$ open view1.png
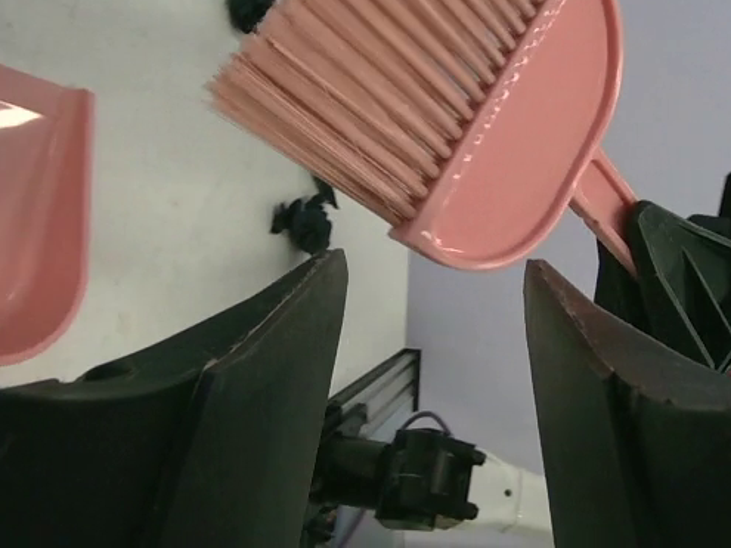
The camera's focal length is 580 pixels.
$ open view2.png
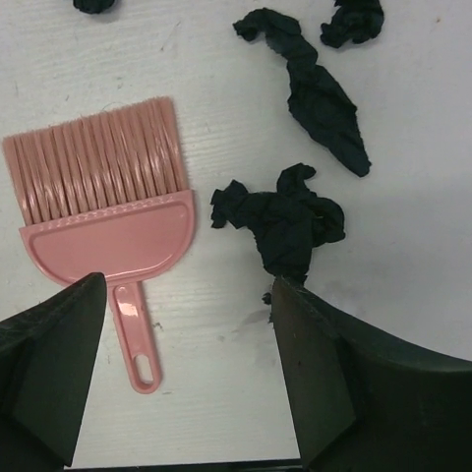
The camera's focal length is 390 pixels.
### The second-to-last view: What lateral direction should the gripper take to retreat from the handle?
left

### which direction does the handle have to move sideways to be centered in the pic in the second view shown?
right

